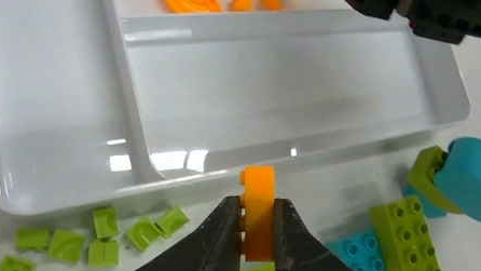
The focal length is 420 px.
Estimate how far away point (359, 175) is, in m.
0.331
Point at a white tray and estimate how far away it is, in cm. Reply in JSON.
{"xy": [109, 96], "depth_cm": 26.4}
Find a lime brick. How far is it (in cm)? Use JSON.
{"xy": [401, 230], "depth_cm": 28.5}
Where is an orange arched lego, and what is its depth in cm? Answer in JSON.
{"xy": [258, 179], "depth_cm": 13.9}
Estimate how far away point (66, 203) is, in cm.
20.6
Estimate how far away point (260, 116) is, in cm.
30.3
